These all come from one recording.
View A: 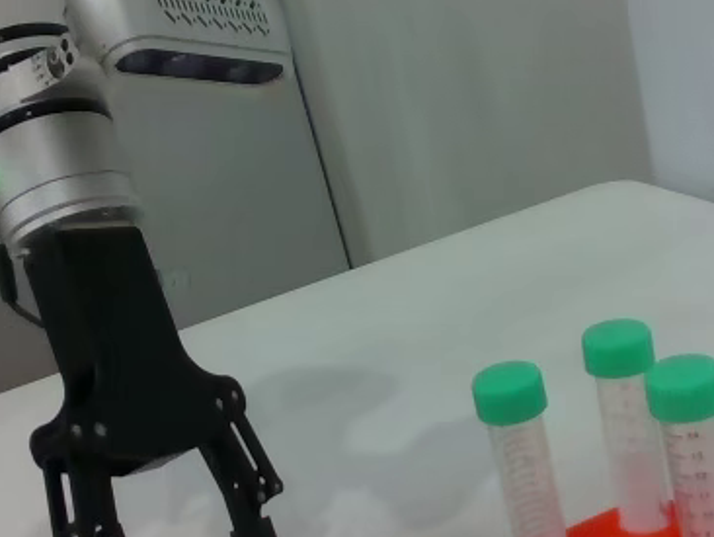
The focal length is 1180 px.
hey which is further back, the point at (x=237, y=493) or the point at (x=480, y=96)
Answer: The point at (x=480, y=96)
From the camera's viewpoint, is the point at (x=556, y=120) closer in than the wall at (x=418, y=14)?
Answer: Yep
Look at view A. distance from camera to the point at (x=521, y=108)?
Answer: About 137 cm
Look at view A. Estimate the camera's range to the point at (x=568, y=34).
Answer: About 122 cm
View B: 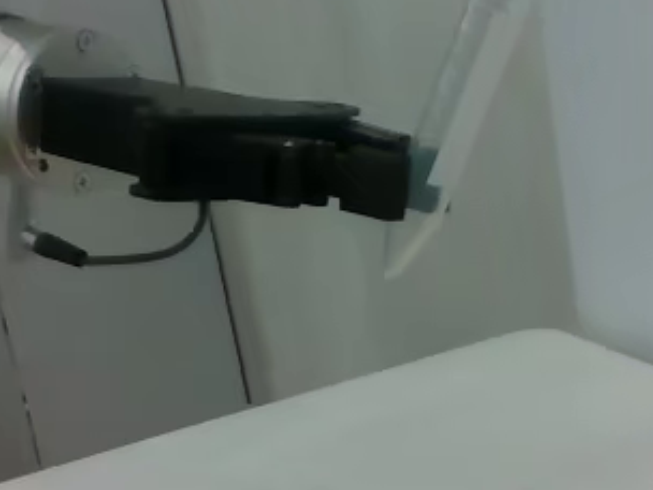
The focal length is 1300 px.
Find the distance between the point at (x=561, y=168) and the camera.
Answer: About 93 cm
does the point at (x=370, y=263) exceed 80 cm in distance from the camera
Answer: Yep
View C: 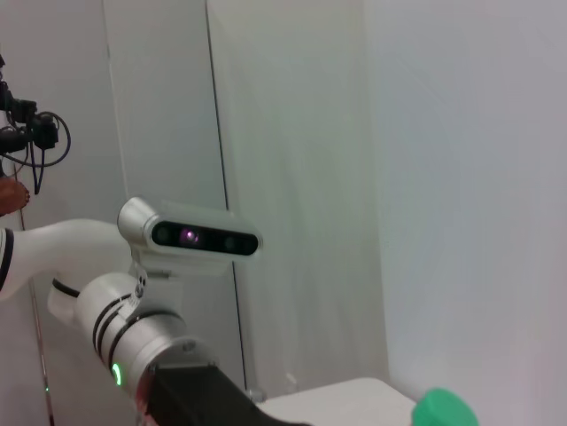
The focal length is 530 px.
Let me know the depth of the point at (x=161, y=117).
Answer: About 192 cm
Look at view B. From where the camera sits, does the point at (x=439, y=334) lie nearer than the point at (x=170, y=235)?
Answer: Yep
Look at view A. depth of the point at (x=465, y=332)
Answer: About 74 cm
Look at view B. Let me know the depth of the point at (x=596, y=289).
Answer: About 93 cm
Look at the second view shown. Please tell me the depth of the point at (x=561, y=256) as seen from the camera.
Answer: About 120 cm
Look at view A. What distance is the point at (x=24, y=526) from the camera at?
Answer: About 63 cm
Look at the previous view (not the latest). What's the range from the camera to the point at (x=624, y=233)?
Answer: About 88 cm
